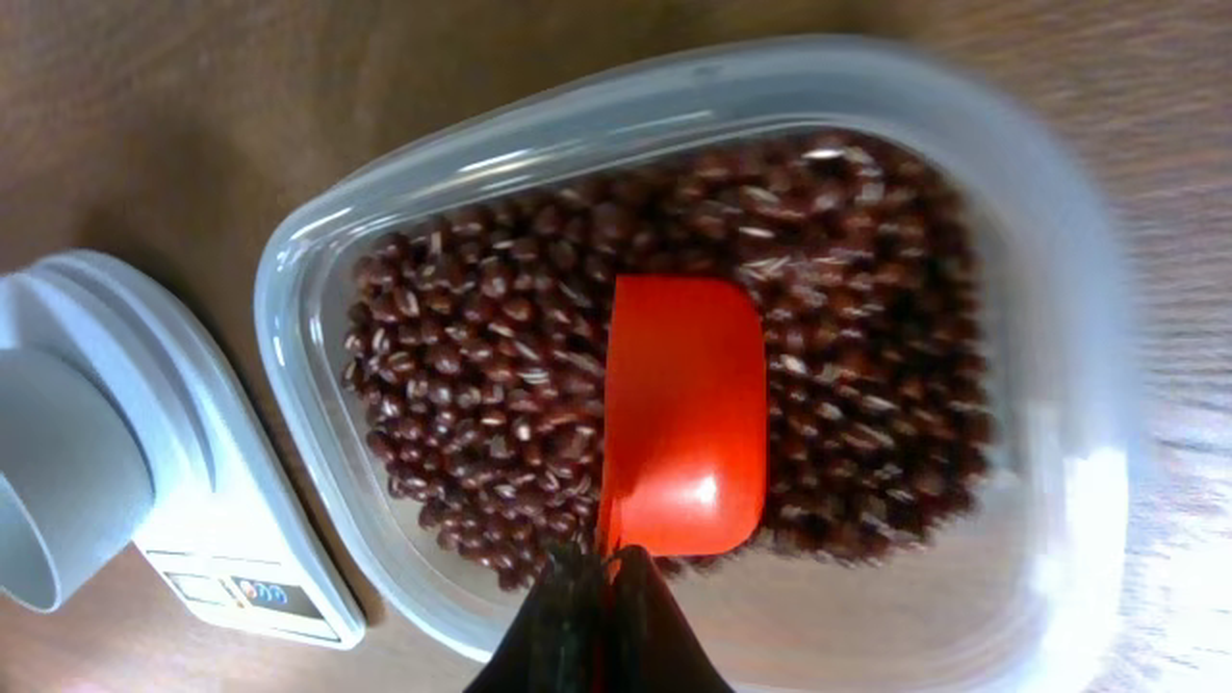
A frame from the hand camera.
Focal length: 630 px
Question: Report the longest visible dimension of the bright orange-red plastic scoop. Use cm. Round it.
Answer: It measures roughly 5 cm.

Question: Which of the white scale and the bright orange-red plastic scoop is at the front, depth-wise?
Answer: Pretty sure it's the bright orange-red plastic scoop.

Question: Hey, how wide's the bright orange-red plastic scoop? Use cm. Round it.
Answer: Just about 3 cm.

